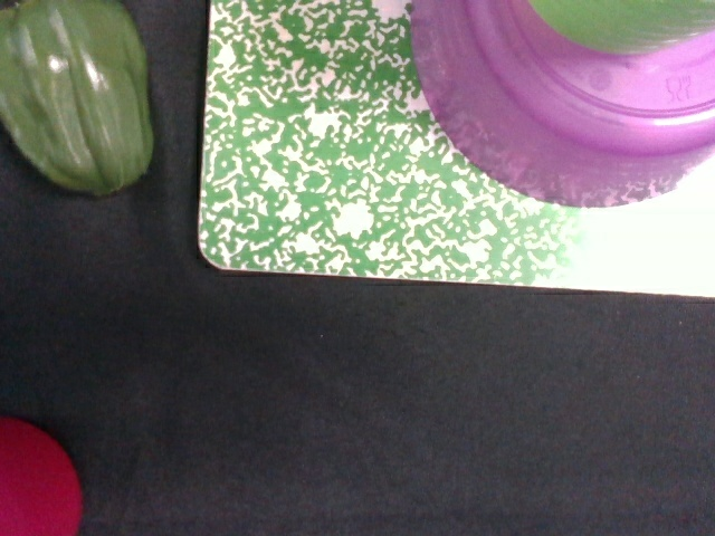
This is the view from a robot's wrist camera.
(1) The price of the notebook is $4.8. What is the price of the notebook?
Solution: $4.8
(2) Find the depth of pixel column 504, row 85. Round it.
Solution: 18 cm
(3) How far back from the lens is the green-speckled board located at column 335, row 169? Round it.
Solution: 22 cm
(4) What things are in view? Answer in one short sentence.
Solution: A green pepper, a green-and-white speckled notebook, a purple dish with something green in it, and a round red object are on a dark surface.
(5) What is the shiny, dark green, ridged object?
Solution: A green bell pepper, likely a toy
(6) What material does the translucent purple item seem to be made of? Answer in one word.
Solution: Plastic
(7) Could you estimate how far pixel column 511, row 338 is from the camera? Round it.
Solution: 23 cm
